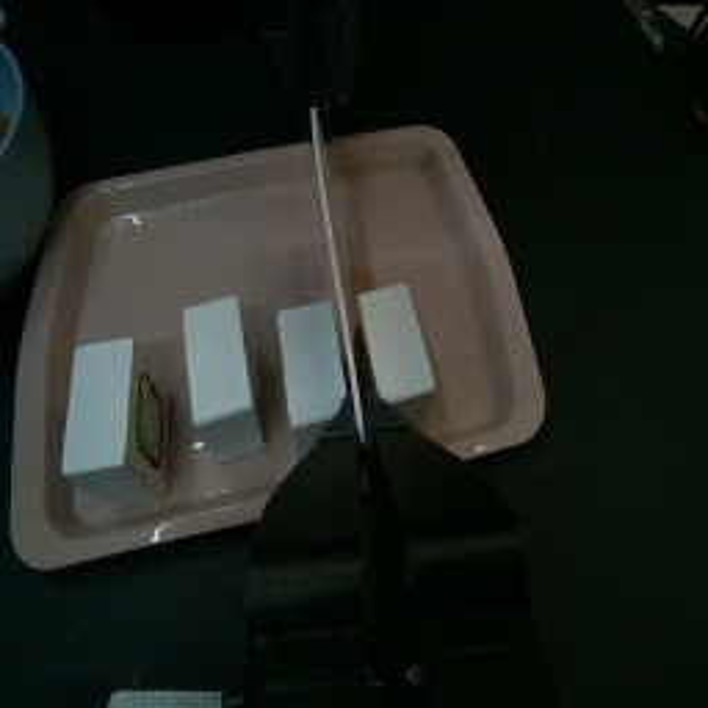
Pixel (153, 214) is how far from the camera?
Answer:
around 22.0 cm
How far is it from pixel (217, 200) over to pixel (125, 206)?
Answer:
around 4.5 cm
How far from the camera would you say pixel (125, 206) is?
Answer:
around 21.8 cm
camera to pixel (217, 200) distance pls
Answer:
around 22.3 cm
